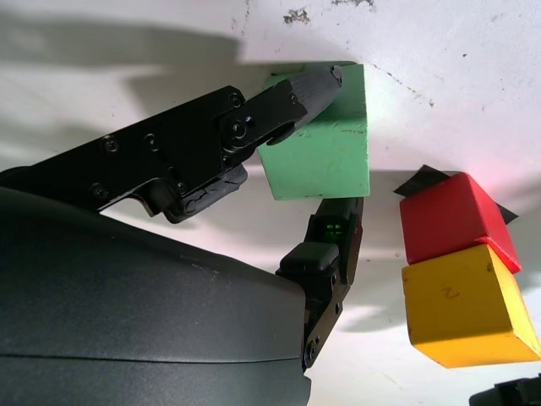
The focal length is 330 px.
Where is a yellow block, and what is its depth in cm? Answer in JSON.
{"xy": [468, 319], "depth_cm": 15.9}
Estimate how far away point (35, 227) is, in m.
0.050
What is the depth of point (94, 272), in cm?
5.4
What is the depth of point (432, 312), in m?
0.174
